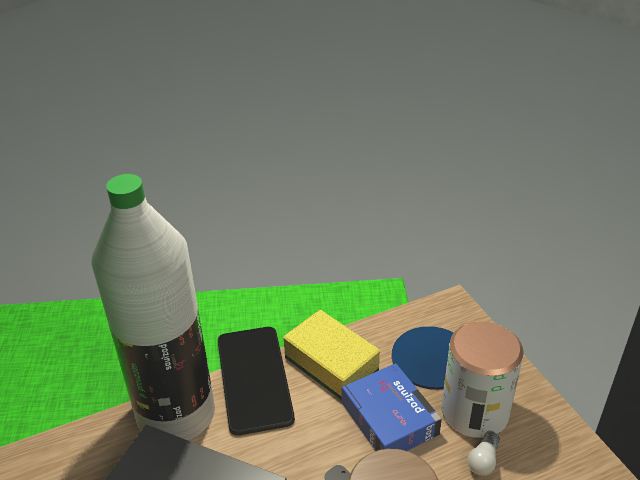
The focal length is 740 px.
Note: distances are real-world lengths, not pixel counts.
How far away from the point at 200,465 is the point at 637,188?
2.181 m

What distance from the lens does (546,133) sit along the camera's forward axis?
280.4 centimetres

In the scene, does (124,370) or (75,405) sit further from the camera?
(75,405)

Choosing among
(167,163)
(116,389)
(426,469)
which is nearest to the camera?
(426,469)

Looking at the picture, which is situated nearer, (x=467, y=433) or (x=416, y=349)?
(x=467, y=433)

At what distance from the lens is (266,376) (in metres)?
0.861

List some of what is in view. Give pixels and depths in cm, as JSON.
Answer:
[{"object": "coaster", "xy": [423, 355], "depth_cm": 88.7}, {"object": "sponge", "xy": [330, 352], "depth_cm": 84.9}]

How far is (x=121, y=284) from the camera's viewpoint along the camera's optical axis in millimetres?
655

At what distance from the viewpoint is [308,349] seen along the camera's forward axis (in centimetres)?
85.3

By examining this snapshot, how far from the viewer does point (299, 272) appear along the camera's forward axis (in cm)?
222.1

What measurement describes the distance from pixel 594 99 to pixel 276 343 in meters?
2.495

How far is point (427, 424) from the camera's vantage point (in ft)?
2.557

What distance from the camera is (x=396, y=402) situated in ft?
2.633

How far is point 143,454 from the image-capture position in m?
0.750

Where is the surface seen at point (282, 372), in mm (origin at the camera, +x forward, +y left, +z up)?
(866, 44, -154)

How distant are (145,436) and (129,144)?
218.0 centimetres

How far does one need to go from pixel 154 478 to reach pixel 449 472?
299mm

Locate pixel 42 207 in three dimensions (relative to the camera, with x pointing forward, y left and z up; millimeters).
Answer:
(2502, 935, 109)
